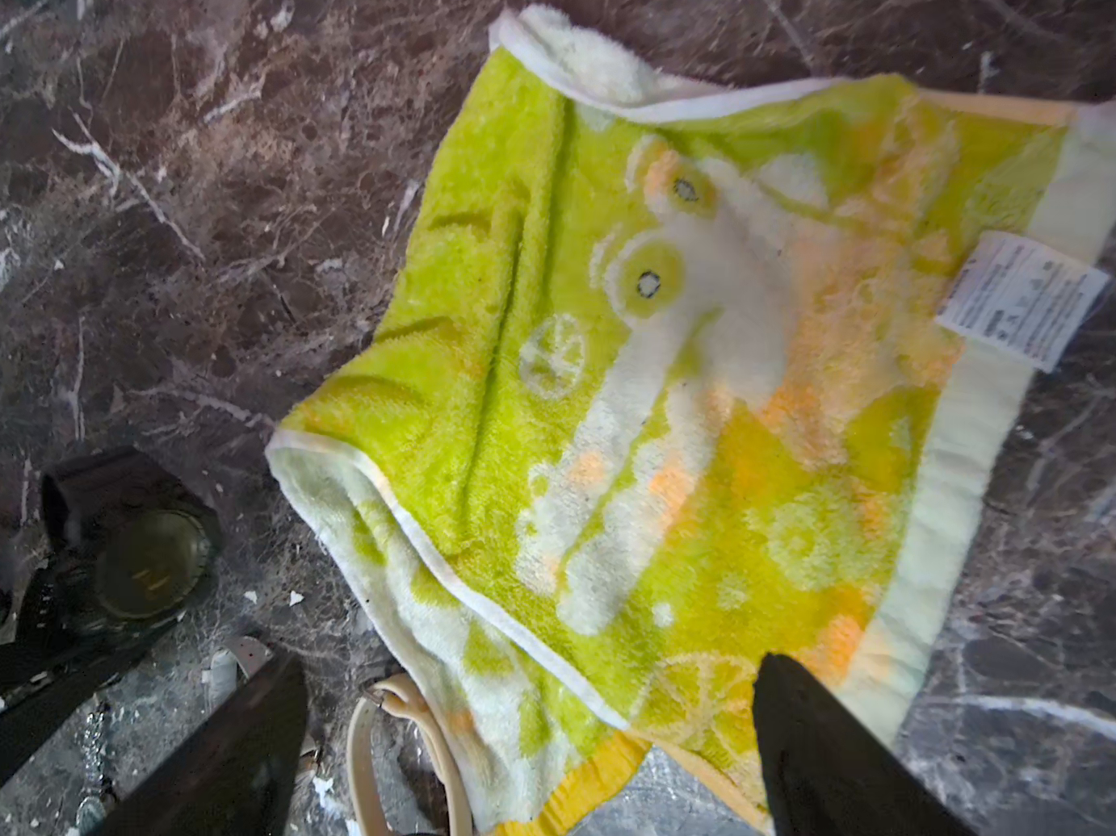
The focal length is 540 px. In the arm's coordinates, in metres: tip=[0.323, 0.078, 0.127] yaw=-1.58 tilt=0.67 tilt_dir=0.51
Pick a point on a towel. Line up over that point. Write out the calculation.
Towel: at (595, 342)
Where the gripper would land: (637, 556)
Error right in the image ≈ -0.015 m
Error up in the image ≈ 0.073 m
Image right, in the arm's axes = (cos(yaw), sin(yaw)) = (cos(-1.58), sin(-1.58)) = (-0.009, -1.000)
Image up, in the arm's axes = (-sin(yaw), cos(yaw)) = (1.000, -0.009)
Move = error right × image right + error up × image up = -0.015 × (-0.009, -1.000) + 0.073 × (1.000, -0.009) = (0.073, 0.014) m
New position = tip + move = (0.323, 0.078) + (0.073, 0.014) = (0.396, 0.092) m
Length of the move = √(0.073² + 0.014²) = 0.074 m
Lined up before moving (within 0.02 m)? 0.074 ≥ 0.02, so no
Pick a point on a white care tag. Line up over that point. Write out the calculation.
White care tag: at (1023, 298)
Where the gripper would land: (637, 556)
Error right in the image ≈ 0.118 m
Error up in the image ≈ 0.081 m
Image right, in the arm's axes = (cos(yaw), sin(yaw)) = (cos(-1.58), sin(-1.58)) = (-0.009, -1.000)
Image up, in the arm's axes = (-sin(yaw), cos(yaw)) = (1.000, -0.009)
Move = error right × image right + error up × image up = 0.118 × (-0.009, -1.000) + 0.081 × (1.000, -0.009) = (0.080, -0.119) m
New position = tip + move = (0.323, 0.078) + (0.080, -0.119) = (0.403, -0.041) m
Length of the move = √(0.080² + (-0.119)²) = 0.143 m
Lined up before moving (within 0.02 m)? 0.143 ≥ 0.02, so no
